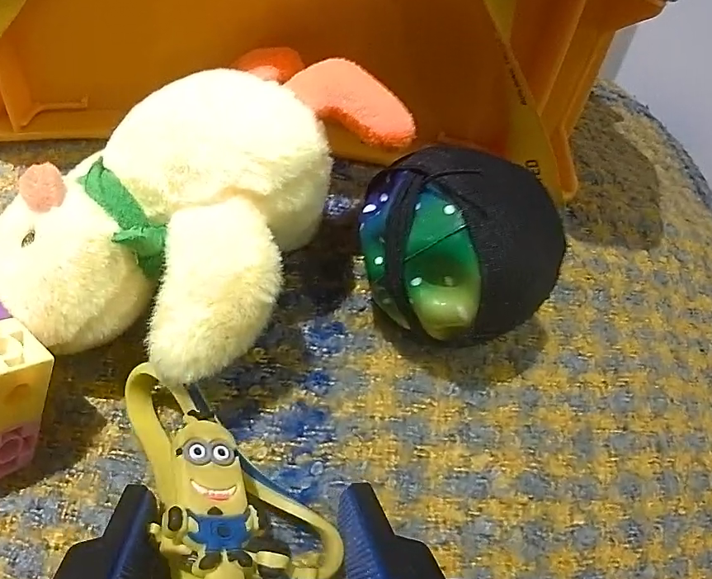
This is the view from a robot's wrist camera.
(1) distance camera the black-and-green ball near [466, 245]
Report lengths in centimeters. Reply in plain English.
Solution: The black-and-green ball near [466, 245] appears at a camera distance of 13.0 cm.
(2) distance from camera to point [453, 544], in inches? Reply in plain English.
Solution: Along the camera's viewing axis, point [453, 544] is 4.9 in out.
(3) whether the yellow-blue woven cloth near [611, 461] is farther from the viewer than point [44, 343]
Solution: Yes
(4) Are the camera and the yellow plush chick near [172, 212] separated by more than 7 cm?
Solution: Yes
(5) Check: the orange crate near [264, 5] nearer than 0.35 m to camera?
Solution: Yes
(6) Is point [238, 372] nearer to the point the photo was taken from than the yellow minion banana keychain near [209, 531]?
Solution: No
